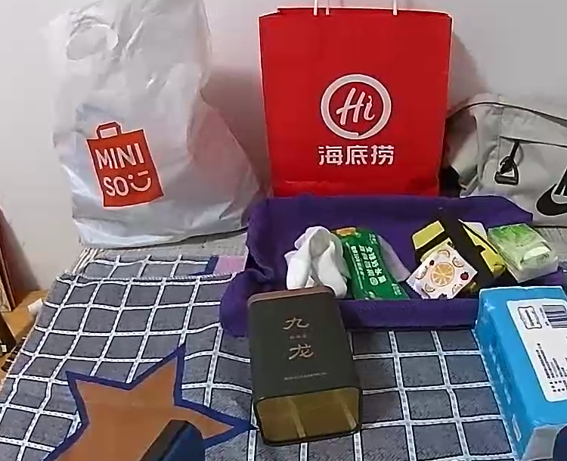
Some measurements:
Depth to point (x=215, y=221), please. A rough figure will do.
~59 cm

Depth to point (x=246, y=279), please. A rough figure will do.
~47 cm

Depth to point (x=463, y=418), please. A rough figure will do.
~34 cm

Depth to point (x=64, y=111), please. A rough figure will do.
~51 cm

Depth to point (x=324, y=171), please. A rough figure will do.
~61 cm

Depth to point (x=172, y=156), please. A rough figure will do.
~51 cm

